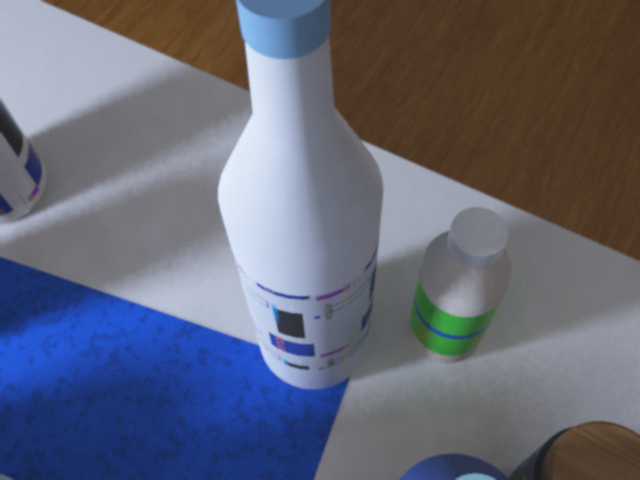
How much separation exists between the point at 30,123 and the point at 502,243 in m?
0.417

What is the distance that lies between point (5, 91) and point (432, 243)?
1.355ft

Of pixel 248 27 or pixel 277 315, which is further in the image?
pixel 277 315

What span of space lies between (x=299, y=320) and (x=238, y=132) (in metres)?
0.255

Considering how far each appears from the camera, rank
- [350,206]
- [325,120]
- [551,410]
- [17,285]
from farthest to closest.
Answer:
[17,285] > [551,410] > [350,206] > [325,120]

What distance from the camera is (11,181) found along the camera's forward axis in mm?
499

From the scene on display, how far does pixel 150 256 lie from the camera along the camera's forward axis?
1.683 ft

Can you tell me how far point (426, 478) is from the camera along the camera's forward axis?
30.4 cm

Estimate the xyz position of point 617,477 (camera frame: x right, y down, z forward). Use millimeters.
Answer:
(144, 115, 332)

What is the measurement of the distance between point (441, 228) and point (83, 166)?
0.290 m

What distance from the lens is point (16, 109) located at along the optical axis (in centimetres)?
58.6

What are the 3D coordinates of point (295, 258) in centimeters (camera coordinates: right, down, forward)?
(-1.1, 0.8, 29.6)

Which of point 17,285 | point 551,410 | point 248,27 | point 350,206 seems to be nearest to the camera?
point 248,27

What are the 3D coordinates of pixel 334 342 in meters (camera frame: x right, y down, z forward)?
(0.008, 0.058, 0.391)

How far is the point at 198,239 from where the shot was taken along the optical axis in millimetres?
519

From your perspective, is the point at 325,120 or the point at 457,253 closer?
the point at 325,120

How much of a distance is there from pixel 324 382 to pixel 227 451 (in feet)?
0.249

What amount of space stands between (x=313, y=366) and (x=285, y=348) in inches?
1.15

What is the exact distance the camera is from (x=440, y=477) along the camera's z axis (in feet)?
0.981

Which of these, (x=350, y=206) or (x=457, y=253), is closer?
(x=350, y=206)

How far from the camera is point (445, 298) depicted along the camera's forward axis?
386 millimetres

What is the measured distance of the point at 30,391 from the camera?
464mm

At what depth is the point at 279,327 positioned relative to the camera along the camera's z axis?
1.221 ft
